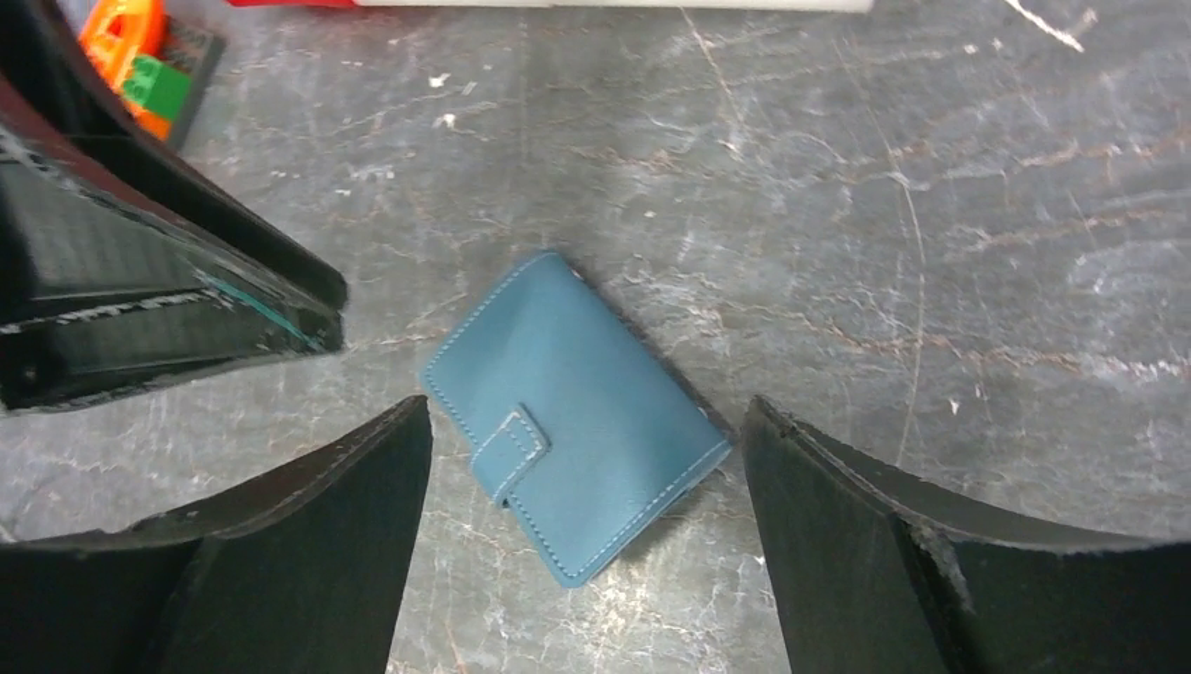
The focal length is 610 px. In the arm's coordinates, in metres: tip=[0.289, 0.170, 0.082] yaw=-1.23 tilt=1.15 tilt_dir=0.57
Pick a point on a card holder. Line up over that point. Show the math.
Card holder: at (593, 438)
Where the gripper would land: (667, 421)
Gap right in the picture ≈ -0.025 m
Gap up in the picture ≈ -0.006 m
Picture right, in the arm's axes = (cos(yaw), sin(yaw)) = (cos(-1.23), sin(-1.23)) = (0.334, -0.942)
Picture up, in the arm's axes = (-sin(yaw), cos(yaw)) = (0.942, 0.334)
Move = gap right · picture right + gap up · picture up = -0.025 · (0.334, -0.942) + (-0.006) · (0.942, 0.334) = (-0.014, 0.022) m
Target = tip + move = (0.289, 0.170) + (-0.014, 0.022) = (0.275, 0.192) m
Length of the move = √((-0.014)² + 0.022²) = 0.026 m
Lined up before the move (within 0.02 m)? 0.026 ≥ 0.02, so no
